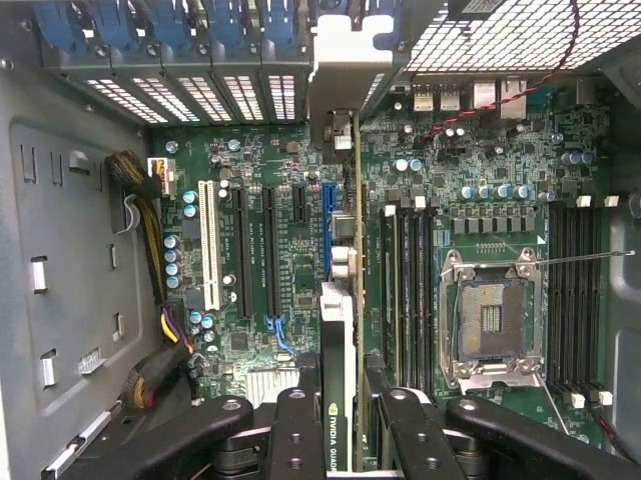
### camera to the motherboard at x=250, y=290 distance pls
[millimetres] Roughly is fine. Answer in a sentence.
The depth is 274 mm.

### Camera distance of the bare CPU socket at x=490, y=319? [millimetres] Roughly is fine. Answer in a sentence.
That's 288 mm.

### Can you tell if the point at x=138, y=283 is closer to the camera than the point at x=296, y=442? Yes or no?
no

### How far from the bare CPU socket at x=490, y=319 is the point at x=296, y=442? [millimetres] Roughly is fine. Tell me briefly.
roughly 243 mm

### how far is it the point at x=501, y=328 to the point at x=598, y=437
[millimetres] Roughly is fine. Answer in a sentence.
My estimate is 119 mm.

